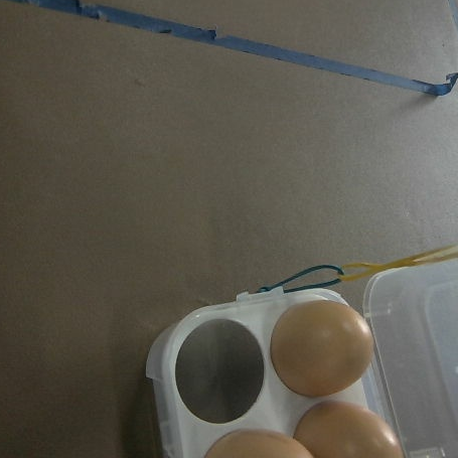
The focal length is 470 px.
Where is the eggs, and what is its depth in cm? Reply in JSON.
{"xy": [322, 346], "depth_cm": 20.5}
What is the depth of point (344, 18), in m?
0.369
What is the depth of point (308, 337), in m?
0.208
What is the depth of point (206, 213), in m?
0.256
